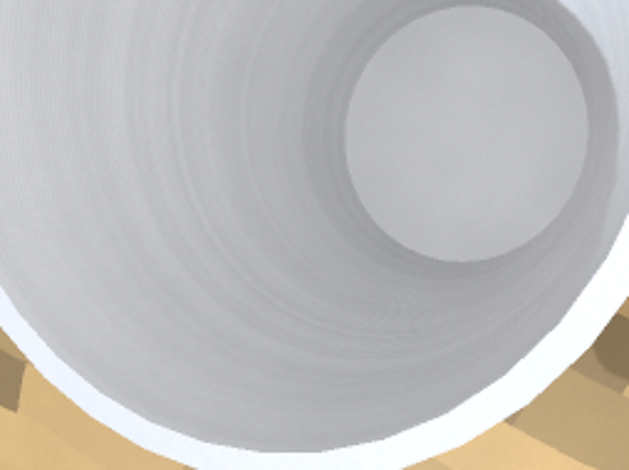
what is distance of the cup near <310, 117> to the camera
The depth is 5.4 inches.
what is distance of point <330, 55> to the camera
The depth is 5.3 inches.
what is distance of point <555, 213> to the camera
The depth is 5.0 inches.
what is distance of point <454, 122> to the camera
The depth is 5.4 inches.
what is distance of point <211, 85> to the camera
The depth is 4.5 inches.
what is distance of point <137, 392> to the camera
The depth is 2.9 inches.
